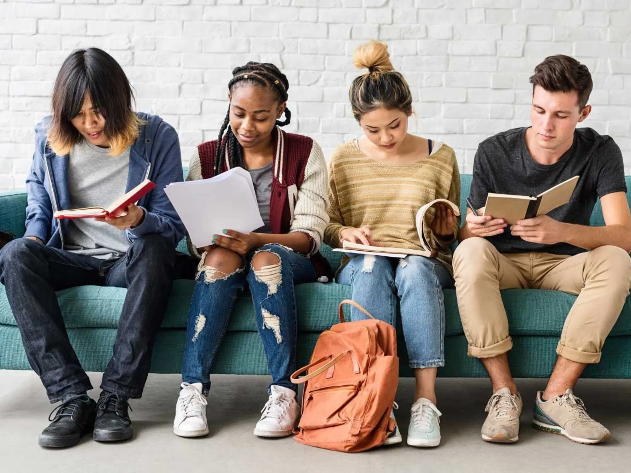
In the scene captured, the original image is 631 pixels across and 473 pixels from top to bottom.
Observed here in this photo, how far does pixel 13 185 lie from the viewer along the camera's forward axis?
317 cm

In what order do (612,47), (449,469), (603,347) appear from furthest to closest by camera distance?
1. (612,47)
2. (603,347)
3. (449,469)

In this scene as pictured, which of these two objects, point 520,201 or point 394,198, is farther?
point 394,198

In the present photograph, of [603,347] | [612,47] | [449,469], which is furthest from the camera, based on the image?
[612,47]

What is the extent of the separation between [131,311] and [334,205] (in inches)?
29.7

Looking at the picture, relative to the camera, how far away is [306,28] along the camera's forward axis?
3105 mm

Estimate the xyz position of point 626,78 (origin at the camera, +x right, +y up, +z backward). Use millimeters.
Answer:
(1355, 687, -3121)

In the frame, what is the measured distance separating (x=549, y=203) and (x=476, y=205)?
0.33 m

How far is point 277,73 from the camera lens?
7.22 feet

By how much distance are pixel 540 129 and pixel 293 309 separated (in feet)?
2.87

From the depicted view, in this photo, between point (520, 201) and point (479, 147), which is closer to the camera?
point (520, 201)

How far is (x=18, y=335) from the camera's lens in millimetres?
2066

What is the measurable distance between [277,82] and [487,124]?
1305 mm

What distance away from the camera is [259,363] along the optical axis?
2039mm

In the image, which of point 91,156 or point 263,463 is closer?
point 263,463

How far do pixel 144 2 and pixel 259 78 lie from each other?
48.2 inches

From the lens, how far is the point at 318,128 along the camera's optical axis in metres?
3.15

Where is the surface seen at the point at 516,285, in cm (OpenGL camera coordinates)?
(59, -15, -212)

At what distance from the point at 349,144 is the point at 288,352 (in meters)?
0.76

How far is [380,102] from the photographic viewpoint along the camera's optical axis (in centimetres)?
213

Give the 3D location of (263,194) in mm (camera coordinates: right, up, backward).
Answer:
(-162, 130, -2236)

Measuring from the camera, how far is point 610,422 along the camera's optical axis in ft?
6.67

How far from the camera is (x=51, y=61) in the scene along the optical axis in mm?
3117
